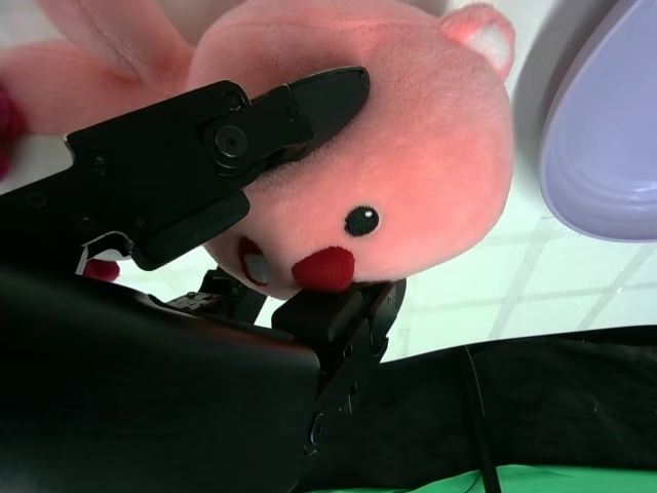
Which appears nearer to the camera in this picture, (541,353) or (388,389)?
(541,353)

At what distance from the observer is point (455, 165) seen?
0.381ft

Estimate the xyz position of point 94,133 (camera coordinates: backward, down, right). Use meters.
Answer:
(-0.067, -0.019, -0.039)

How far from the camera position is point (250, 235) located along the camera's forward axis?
113mm

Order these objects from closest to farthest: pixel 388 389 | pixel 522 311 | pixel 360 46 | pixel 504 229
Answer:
pixel 360 46, pixel 504 229, pixel 522 311, pixel 388 389

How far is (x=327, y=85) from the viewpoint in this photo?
94 millimetres

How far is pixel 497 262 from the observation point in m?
0.301

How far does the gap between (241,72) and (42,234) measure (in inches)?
2.84

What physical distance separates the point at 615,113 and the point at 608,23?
0.049 metres

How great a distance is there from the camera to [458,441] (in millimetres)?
725

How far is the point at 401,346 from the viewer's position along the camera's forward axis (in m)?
0.414

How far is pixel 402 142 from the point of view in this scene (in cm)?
11.1

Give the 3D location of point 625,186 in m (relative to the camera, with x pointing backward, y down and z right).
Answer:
(-0.227, -0.036, 0.167)

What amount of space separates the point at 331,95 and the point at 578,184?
7.03 inches

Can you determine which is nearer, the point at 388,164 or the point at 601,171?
the point at 388,164

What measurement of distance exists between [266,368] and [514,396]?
76.4 centimetres

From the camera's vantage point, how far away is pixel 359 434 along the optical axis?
2.604 ft

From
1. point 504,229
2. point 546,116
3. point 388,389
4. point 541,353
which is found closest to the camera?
point 546,116

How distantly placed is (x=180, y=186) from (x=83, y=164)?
0.054 ft

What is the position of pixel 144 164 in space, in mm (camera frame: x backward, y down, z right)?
(-73, -15, -34)

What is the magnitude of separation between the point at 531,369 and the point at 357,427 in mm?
347

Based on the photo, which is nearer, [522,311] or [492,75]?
[492,75]

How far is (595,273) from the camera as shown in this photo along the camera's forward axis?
0.322m
